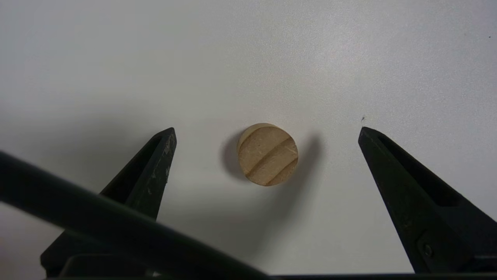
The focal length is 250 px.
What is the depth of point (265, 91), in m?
0.147
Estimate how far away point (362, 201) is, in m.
0.162
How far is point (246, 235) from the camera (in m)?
0.159
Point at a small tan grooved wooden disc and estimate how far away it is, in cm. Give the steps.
Location: (267, 154)
Opposite edges: (261, 123), (273, 184)
Span in the image = √((273 − 261)² + (184 − 123)²) = 62 px
Real span ≈ 3.3 cm
Depth = focal length × real span ÷ span in the image = 250 × 3.3 ÷ 62 = 13.3 cm
